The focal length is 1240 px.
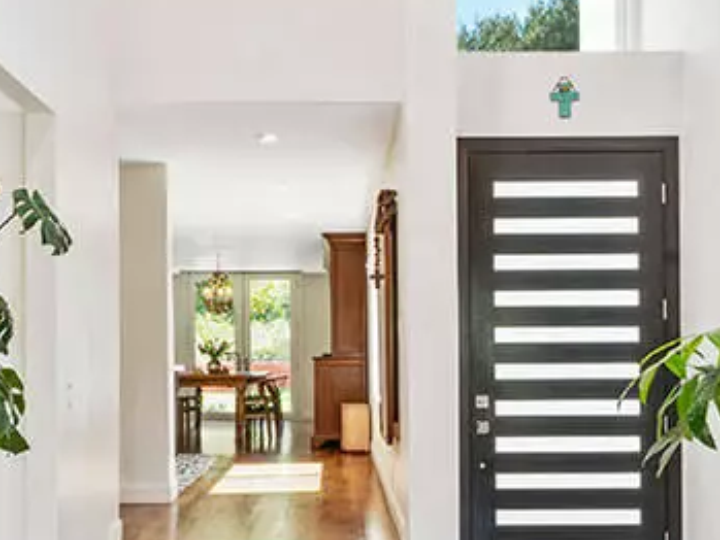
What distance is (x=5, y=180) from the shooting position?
475 centimetres

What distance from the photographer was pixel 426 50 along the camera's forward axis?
556 centimetres

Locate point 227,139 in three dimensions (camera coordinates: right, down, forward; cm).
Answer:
(-70, -70, 682)

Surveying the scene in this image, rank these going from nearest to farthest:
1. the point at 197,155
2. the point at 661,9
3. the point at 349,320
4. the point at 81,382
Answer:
the point at 81,382, the point at 661,9, the point at 197,155, the point at 349,320

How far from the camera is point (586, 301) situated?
5784mm

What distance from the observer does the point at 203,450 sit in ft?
38.4

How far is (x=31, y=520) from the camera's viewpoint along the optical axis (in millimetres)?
4745

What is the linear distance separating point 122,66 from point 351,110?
1.06m

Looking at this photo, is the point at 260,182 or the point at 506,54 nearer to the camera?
the point at 506,54

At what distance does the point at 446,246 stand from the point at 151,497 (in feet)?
9.99

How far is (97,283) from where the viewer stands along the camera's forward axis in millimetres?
5568

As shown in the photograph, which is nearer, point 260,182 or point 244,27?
point 244,27

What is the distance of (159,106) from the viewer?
5907 millimetres

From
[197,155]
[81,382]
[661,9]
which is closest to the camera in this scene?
[81,382]

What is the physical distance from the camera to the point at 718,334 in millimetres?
2951

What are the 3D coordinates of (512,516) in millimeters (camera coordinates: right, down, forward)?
(726, 1173, 5819)

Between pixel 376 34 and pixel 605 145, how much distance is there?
119 centimetres

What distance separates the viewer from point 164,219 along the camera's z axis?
7.72 metres

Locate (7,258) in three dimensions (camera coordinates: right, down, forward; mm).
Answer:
(-1301, -40, 4792)

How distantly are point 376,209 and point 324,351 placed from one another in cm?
682

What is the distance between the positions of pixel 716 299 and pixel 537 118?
1255 millimetres

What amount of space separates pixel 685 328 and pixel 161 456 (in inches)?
137

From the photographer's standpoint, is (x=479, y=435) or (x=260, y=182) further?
(x=260, y=182)
